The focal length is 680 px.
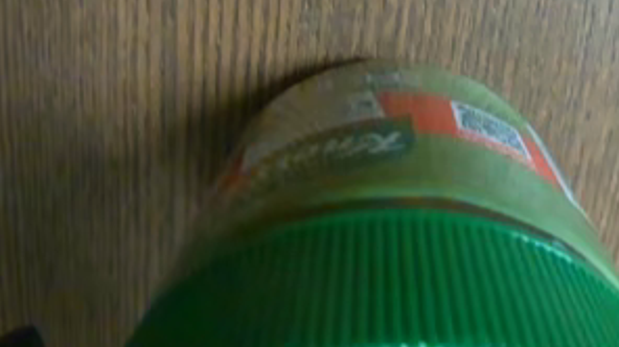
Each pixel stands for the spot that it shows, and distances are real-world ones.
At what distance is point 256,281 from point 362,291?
11 millimetres

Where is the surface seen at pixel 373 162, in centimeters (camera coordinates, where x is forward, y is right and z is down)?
(8.0, 0.8, -0.1)

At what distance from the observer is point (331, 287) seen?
6.1 centimetres

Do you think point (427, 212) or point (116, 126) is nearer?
point (427, 212)

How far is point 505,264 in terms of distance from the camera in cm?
6.4

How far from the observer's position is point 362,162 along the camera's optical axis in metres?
0.08

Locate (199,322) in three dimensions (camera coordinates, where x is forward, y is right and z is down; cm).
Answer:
(6.4, -0.9, 1.3)

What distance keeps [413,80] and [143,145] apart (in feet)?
0.19

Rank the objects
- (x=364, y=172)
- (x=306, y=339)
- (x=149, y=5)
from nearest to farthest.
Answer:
(x=306, y=339)
(x=364, y=172)
(x=149, y=5)

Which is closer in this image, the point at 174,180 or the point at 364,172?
the point at 364,172

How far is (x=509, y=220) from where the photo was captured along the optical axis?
7.1 cm

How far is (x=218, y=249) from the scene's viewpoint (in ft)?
0.24

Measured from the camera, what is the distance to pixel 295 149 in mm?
90

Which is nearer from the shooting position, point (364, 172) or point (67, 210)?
point (364, 172)

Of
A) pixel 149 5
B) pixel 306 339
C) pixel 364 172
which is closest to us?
pixel 306 339

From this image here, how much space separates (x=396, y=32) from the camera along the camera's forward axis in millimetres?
125

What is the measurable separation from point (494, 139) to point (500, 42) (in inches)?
1.53

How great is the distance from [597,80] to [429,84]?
0.04 metres

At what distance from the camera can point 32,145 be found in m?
0.14

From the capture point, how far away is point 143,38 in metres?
0.13

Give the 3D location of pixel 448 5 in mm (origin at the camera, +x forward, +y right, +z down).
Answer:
(121, 26, -31)
